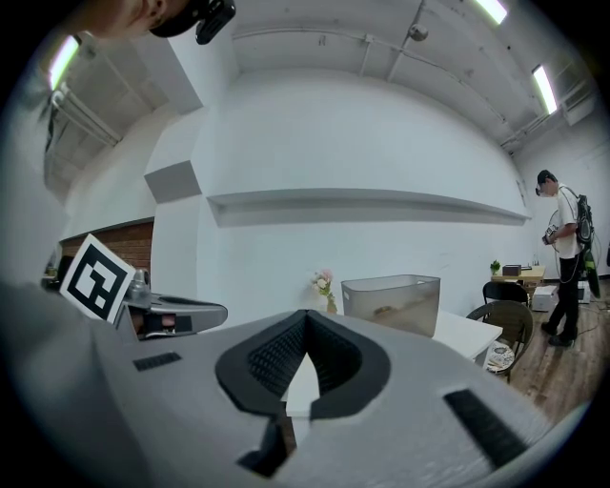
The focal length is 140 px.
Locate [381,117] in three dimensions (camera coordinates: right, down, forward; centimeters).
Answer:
(62.7, -100.9, 89.5)

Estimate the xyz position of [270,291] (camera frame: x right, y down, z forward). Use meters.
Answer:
(-0.215, 0.312, 0.824)

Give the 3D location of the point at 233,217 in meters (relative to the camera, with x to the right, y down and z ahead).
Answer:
(-0.479, -0.142, 0.880)

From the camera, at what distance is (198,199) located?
698 mm

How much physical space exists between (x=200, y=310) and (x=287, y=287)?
72.4cm

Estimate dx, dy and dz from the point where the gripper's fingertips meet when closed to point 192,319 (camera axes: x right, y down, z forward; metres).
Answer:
(-0.122, 0.038, 0.019)

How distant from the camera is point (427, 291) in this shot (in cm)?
39.6

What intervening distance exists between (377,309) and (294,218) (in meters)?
0.671

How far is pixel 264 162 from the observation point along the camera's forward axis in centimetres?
77.7

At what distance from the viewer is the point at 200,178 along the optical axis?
2.240 feet

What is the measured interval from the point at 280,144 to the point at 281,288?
35.15 inches

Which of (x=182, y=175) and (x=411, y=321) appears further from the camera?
(x=182, y=175)

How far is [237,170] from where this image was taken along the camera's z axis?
0.765 metres

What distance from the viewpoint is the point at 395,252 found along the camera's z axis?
88.0 cm

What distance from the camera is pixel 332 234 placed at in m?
0.882

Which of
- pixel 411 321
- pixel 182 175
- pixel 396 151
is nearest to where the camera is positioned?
pixel 411 321

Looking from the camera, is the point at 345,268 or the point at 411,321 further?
the point at 345,268

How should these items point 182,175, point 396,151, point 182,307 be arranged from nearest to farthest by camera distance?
point 182,307, point 182,175, point 396,151

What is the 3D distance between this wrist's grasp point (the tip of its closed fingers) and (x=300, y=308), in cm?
79.6

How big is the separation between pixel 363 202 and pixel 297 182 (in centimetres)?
47.0

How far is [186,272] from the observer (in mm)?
636

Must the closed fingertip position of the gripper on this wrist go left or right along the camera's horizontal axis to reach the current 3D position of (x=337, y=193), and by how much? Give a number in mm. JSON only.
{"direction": "right", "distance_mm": 196}

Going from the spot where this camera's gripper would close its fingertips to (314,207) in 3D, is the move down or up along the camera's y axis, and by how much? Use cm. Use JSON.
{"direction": "up", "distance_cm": 25.9}

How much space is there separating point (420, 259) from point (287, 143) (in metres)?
1.218

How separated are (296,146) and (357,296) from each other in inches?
34.66

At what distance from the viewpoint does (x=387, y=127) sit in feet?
2.872

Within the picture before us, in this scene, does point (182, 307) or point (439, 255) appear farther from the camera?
point (439, 255)
